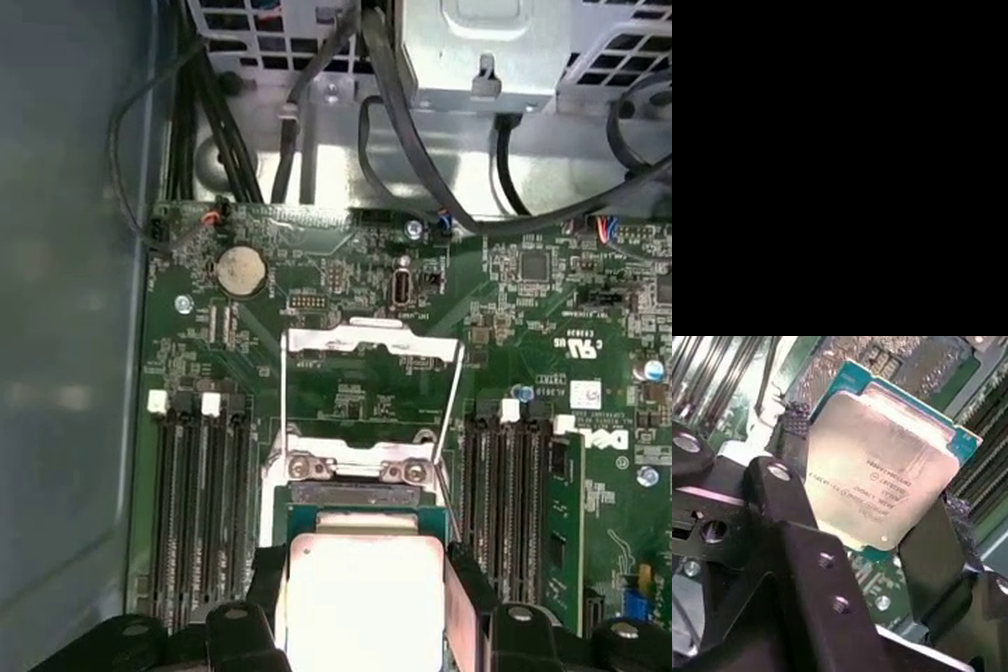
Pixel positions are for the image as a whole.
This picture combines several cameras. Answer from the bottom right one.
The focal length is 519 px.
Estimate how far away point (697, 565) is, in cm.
26.9
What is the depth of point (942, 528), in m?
0.142
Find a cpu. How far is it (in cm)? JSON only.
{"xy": [887, 461], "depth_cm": 14.2}
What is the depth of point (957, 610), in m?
0.123
